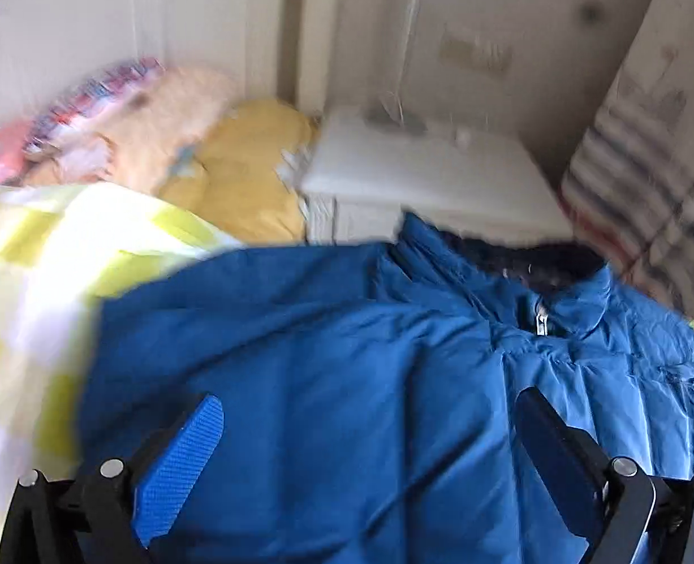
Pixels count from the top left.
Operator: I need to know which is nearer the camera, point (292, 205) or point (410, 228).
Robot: point (410, 228)
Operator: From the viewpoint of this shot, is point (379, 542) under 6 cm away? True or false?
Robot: False
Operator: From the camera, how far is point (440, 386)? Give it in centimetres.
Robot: 14.3
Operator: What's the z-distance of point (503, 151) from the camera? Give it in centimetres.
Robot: 72.6
